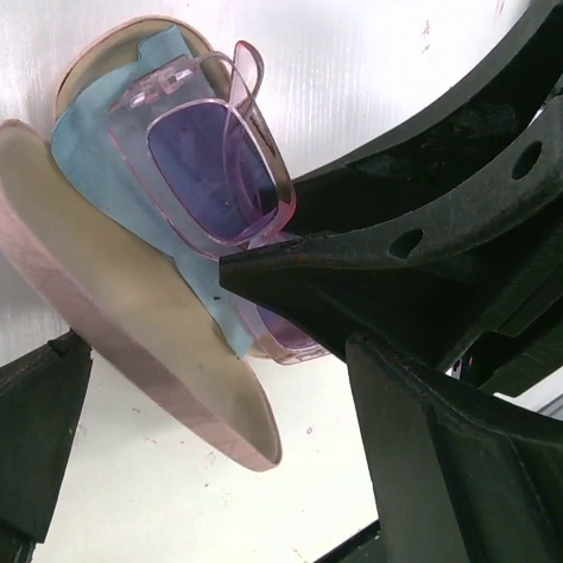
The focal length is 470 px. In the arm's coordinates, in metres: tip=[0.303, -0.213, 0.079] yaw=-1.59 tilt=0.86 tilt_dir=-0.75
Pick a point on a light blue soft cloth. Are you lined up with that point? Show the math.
Light blue soft cloth: at (86, 153)
Where the gripper would land if lowered vertically: (180, 321)
Error right in the picture ≈ -0.022 m
Error up in the picture ≈ 0.059 m
Picture right, in the arm's axes = (cos(yaw), sin(yaw)) = (cos(-1.59), sin(-1.59)) = (-0.019, -1.000)
Picture up, in the arm's axes = (-sin(yaw), cos(yaw)) = (1.000, -0.019)
Move = error right · picture right + error up · picture up = -0.022 · (-0.019, -1.000) + 0.059 · (1.000, -0.019) = (0.059, 0.021) m
New position = tip + move = (0.303, -0.213) + (0.059, 0.021) = (0.362, -0.192) m
Length of the move = √(0.059² + 0.021²) = 0.063 m
Lined up (within 0.02 m)? 0.063 ≥ 0.02, so no
